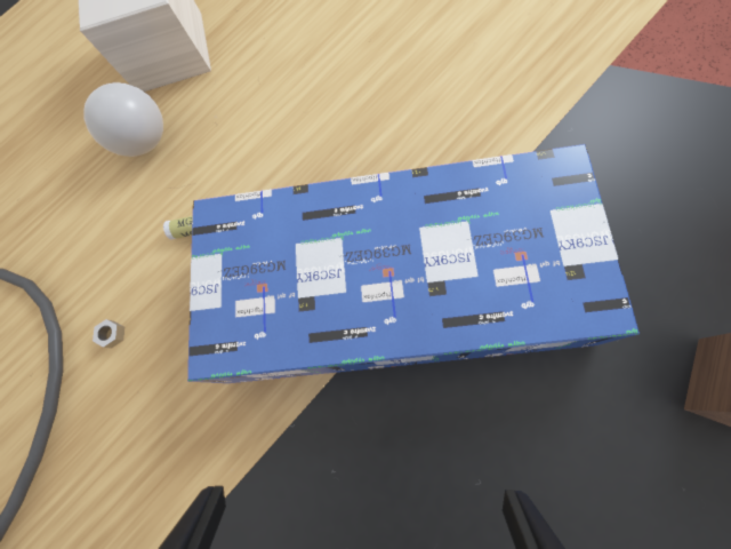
<question>The nut - right of the hand or not?</question>
<answer>no</answer>
<question>The ball - right of the hand or not?</question>
<answer>no</answer>
<question>The spot at pixel <189, 88> - right of the hand or not?</question>
<answer>no</answer>
<question>The block at pixel <147, 39> - right of the hand or not?</question>
<answer>no</answer>
